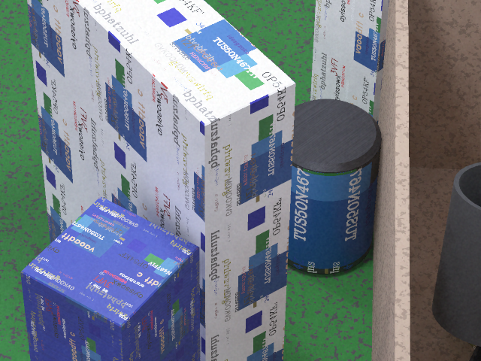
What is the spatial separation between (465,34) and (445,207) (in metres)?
0.139

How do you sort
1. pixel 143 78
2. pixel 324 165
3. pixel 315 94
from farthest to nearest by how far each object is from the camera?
1. pixel 315 94
2. pixel 324 165
3. pixel 143 78

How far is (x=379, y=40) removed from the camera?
50.48 inches

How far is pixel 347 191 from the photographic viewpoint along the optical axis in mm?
1186

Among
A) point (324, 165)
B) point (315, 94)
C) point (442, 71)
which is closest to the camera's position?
point (324, 165)

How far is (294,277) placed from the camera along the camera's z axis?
124.5 cm

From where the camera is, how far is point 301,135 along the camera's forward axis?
3.904 feet

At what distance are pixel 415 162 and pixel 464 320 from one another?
0.982ft

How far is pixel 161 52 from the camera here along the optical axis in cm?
97.6

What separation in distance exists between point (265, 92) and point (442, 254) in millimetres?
172

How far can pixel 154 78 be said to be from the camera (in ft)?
3.158

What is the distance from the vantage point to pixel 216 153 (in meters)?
0.954

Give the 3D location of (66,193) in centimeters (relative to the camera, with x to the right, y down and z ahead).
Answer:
(-11.6, 0.9, 115.6)

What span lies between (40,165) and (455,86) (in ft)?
1.051

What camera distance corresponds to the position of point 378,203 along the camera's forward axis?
122.1cm

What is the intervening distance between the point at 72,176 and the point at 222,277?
0.156m

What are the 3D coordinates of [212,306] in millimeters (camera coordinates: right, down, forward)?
(-17, 76, 1041)

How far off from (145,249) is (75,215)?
6.59 inches

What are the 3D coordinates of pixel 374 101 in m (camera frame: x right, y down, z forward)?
(0.103, -0.060, 1.326)

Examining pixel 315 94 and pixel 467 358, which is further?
pixel 315 94

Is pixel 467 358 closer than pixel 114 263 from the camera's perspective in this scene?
No

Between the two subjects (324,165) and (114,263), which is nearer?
(114,263)

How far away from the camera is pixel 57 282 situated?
983 millimetres
